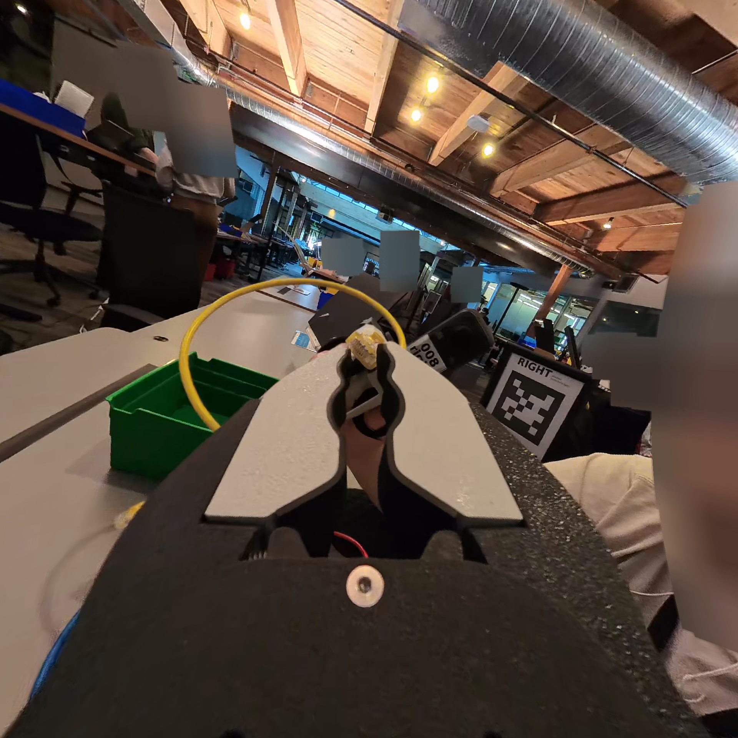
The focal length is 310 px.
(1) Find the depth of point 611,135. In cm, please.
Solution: Estimated at 311.5 cm.
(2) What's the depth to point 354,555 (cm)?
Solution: Approximately 39.9 cm.
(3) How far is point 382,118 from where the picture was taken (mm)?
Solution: Roughly 4986 mm from the viewpoint.
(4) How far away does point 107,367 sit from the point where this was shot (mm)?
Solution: Estimated at 581 mm.
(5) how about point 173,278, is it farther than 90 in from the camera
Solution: No
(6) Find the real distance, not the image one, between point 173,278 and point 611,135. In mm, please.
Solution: About 4214 mm, straight-line.
